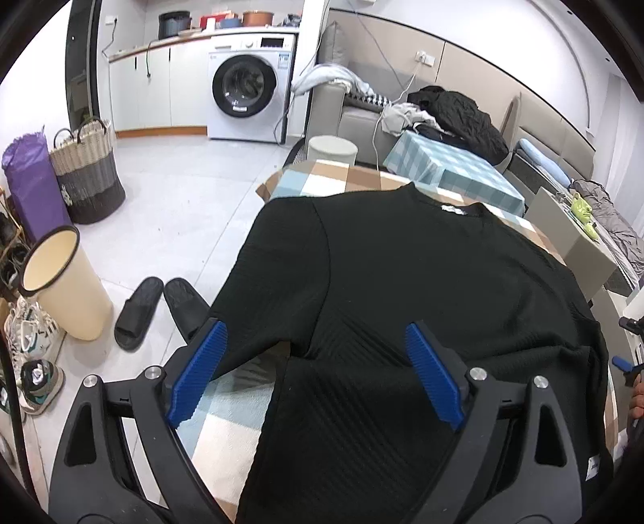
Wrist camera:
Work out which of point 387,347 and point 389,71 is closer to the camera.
point 387,347

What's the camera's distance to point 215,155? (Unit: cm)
176.9

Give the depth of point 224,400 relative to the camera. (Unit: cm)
20.6

